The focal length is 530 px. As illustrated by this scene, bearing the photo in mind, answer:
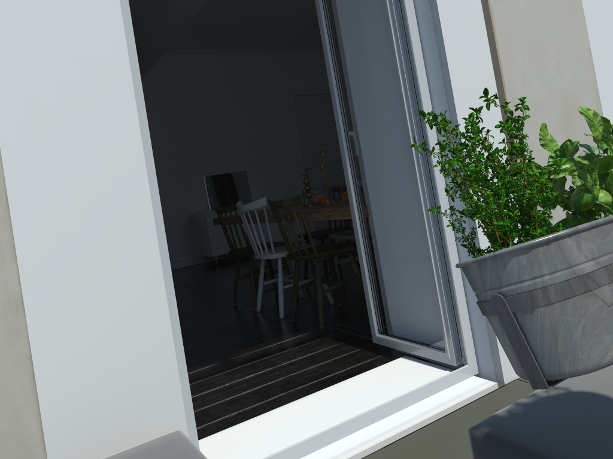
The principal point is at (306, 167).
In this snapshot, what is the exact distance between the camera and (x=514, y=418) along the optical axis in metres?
1.01

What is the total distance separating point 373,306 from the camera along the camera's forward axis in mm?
2588

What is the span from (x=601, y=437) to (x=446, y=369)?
137 centimetres

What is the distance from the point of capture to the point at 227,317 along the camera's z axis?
12.9 feet

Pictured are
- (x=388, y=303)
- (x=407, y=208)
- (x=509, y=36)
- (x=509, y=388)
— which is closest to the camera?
(x=509, y=388)

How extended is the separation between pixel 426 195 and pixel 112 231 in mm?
1281

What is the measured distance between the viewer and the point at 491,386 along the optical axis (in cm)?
198

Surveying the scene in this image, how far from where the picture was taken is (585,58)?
237cm

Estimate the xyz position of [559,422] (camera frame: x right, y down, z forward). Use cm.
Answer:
(46, 47, 97)

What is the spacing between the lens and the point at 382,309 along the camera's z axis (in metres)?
14.4

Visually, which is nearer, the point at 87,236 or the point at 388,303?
the point at 87,236

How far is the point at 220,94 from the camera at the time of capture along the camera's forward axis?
8.04 metres

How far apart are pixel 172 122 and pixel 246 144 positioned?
1184 mm

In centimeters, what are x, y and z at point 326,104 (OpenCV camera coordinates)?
(34, -107, 906)

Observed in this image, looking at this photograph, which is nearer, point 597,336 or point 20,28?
point 597,336

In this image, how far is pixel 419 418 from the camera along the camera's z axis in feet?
5.98

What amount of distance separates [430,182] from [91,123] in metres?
1.36

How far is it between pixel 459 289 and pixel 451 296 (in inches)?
2.7

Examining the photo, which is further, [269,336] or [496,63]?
[269,336]

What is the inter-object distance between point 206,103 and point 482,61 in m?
6.19

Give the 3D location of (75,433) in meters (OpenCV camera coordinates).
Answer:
(-0.56, 0.64, 1.27)

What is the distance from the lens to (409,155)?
16.5 m

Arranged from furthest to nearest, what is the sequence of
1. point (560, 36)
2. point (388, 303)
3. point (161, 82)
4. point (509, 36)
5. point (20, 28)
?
point (388, 303) > point (161, 82) > point (560, 36) > point (509, 36) > point (20, 28)
